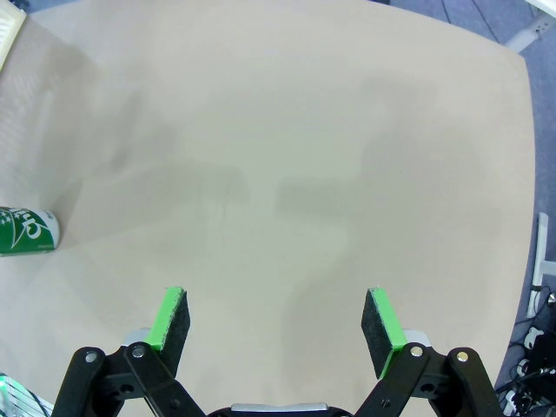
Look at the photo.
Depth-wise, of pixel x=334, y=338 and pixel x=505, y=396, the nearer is pixel x=334, y=338.
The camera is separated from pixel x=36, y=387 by 31 centimeters.
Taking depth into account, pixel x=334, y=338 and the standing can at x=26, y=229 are 34 centimeters apart.
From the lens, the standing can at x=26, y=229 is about 25 centimeters away.
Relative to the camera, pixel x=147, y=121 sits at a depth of 31 centimeters.
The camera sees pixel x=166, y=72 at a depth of 31 centimeters.
